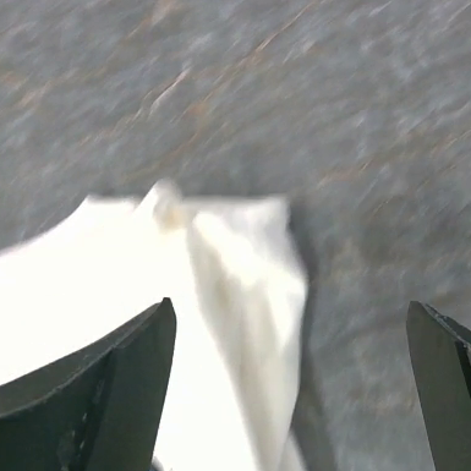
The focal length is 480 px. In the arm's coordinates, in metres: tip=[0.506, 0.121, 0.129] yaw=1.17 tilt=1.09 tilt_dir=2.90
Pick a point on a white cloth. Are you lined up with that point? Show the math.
White cloth: pixel (4, 313)
Spot straight below the gripper: (354, 327)
Gap right in the picture ≈ -0.195 m
Gap up in the picture ≈ 0.010 m
Picture right, in the arm's axes = (cos(yaw), sin(yaw)) = (cos(1.17), sin(1.17)) = (0.390, 0.921)
Picture up, in the arm's axes = (-sin(yaw), cos(yaw)) = (-0.921, 0.390)
Move = gap right × picture right + gap up × picture up = -0.195 × (0.390, 0.921) + 0.010 × (-0.921, 0.390) = (-0.085, -0.176) m
Target = tip + move = (0.506, 0.121) + (-0.085, -0.176) = (0.421, -0.055) m
Length of the move = √((-0.085)² + (-0.176)²) = 0.195 m
Lined up (within 0.02 m)? 0.195 ≥ 0.02, so no
